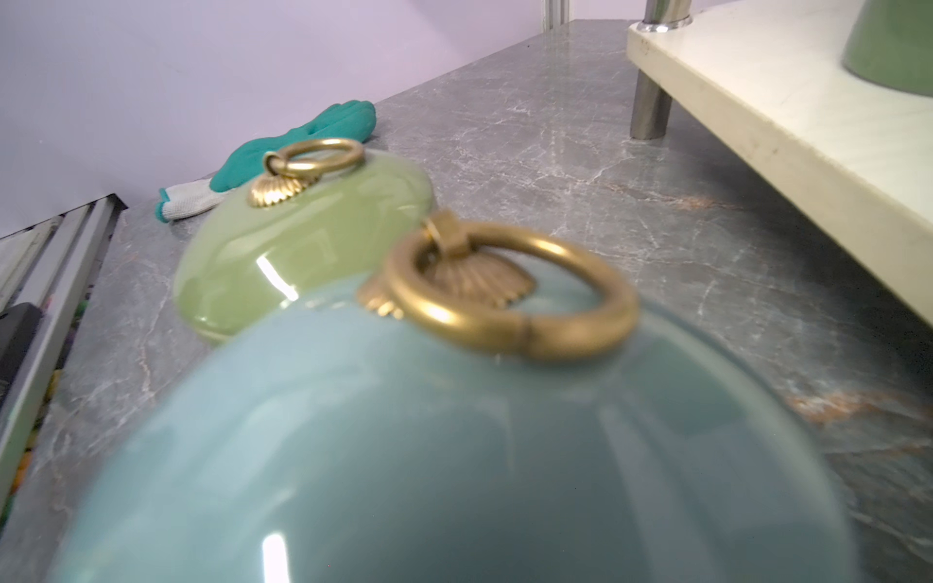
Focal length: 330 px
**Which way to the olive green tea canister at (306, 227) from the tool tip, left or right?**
left

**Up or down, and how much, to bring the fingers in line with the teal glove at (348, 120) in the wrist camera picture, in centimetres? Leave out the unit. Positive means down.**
-7.8

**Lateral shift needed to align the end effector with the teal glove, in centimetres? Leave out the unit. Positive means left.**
13.0

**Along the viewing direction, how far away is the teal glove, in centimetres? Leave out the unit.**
34.2

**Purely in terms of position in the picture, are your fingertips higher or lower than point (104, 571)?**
higher

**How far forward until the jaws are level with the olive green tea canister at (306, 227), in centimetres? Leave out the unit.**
1.4

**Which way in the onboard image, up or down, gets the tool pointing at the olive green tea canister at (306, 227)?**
up

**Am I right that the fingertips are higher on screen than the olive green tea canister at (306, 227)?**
no

